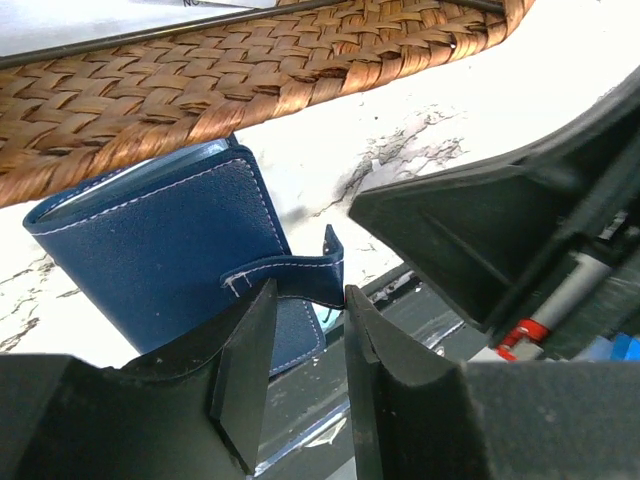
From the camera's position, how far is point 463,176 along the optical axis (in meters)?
0.147

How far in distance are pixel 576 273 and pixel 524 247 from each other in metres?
0.025

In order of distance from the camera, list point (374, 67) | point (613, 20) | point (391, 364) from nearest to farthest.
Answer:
1. point (391, 364)
2. point (374, 67)
3. point (613, 20)

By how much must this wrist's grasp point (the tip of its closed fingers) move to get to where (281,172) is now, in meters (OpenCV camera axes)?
(-0.012, -0.051, 0.028)

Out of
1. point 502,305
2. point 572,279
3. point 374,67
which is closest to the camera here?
point 374,67

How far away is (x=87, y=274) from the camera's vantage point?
0.128 metres

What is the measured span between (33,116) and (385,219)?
12.9cm

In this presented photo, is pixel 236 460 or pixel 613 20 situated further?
pixel 613 20

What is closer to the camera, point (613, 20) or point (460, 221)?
point (460, 221)

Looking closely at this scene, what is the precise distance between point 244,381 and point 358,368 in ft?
0.094

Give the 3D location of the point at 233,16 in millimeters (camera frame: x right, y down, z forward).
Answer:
(-31, -81, 137)

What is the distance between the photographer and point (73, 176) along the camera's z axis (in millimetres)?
66

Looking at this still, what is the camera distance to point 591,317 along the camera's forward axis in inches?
4.73

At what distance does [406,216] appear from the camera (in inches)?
6.61

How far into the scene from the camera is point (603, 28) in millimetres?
283

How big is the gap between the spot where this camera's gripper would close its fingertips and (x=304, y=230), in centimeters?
5.5

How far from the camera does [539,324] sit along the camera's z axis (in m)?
0.131

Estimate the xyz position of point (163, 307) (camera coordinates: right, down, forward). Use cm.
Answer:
(-5.9, 2.3, 14.3)

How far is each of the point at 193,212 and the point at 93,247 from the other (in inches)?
1.30

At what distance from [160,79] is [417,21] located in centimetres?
8.3

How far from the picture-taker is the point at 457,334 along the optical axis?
0.329 m

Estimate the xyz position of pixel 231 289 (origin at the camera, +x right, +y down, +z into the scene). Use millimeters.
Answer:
(-35, 17, 148)

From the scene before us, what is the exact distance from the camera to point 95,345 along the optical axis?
0.158 meters

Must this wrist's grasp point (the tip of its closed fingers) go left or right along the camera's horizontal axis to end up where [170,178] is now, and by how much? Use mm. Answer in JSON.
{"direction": "left", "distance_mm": 42}

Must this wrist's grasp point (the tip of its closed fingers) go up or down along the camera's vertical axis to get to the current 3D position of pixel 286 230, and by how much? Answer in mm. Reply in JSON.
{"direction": "up", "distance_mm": 26}

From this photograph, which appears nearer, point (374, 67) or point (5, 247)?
point (374, 67)
